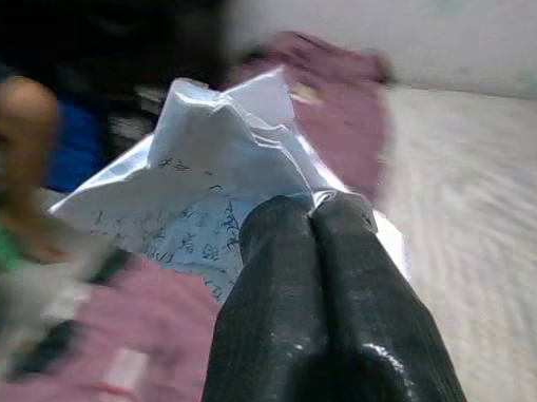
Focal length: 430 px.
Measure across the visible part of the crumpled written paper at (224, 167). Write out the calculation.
True size ≈ 5.6 cm
Opposite edges: (131, 251), (293, 107)
Size in the image = √((293 − 131)² + (251 − 107)²) = 217 px
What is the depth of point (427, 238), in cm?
69.7
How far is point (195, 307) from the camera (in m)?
0.525
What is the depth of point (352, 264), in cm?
6.6
